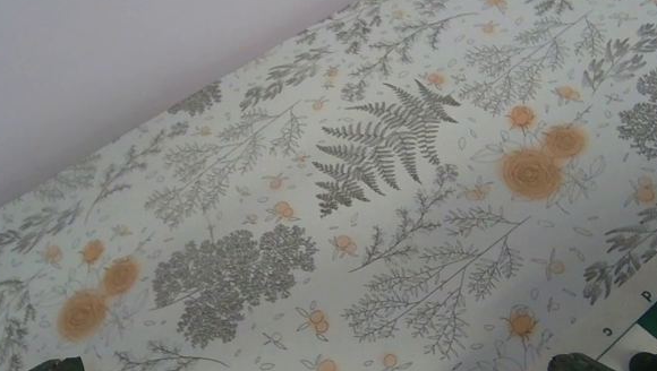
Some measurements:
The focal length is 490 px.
depth of the point at (9, 72) (inches): 14.7
depth at the flowered counter near (275, 221) (inches): 15.4
the point at (271, 124) depth value (inches): 17.5
the point at (176, 109) vs the point at (625, 334) farther: point at (176, 109)
estimated depth of the point at (333, 105) (inches): 17.6
the point at (604, 63) depth value (inches): 16.9
